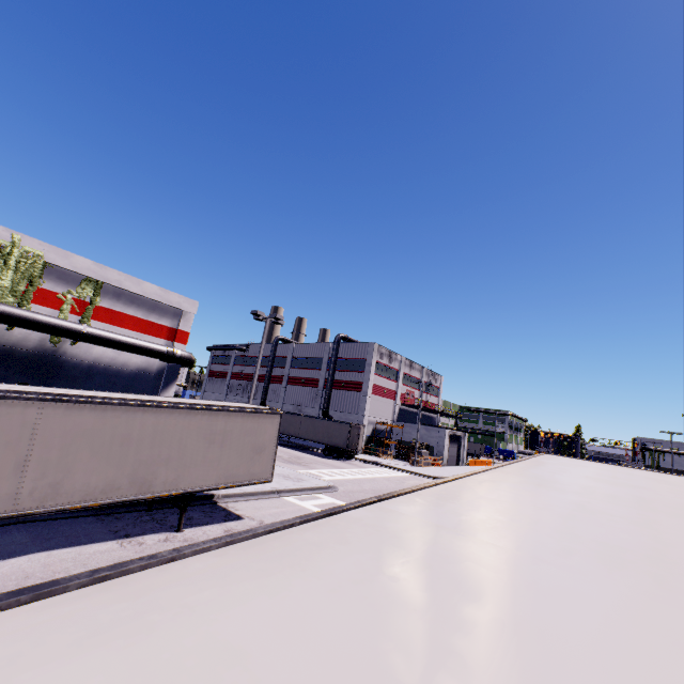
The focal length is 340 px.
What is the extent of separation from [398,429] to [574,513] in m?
49.6

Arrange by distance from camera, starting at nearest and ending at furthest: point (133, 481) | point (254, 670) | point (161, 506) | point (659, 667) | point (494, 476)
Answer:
point (254, 670) < point (659, 667) < point (494, 476) < point (133, 481) < point (161, 506)

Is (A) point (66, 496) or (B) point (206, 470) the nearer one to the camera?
(A) point (66, 496)

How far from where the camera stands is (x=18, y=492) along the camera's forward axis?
7836 mm

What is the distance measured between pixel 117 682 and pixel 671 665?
1576 mm

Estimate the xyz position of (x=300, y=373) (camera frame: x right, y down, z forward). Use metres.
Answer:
(-6.58, 5.04, 54.72)

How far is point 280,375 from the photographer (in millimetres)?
57531

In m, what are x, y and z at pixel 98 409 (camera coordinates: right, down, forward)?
(-6.44, 1.80, 9.06)

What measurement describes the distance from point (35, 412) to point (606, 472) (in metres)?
12.0

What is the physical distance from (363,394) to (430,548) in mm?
44815

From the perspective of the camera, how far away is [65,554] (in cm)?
846

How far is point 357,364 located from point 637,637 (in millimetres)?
47349

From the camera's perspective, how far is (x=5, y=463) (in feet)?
25.2

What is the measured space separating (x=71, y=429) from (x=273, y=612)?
1009cm

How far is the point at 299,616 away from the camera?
108cm

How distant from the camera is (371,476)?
2894 cm

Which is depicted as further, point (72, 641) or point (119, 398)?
point (119, 398)

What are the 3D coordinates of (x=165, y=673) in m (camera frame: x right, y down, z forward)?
(-0.42, 0.79, 0.81)

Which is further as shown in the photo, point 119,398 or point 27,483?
point 119,398

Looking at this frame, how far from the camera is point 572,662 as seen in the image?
1.02m

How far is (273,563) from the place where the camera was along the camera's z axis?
139cm

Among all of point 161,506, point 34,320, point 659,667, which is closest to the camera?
point 659,667

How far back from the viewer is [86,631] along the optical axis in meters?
0.91
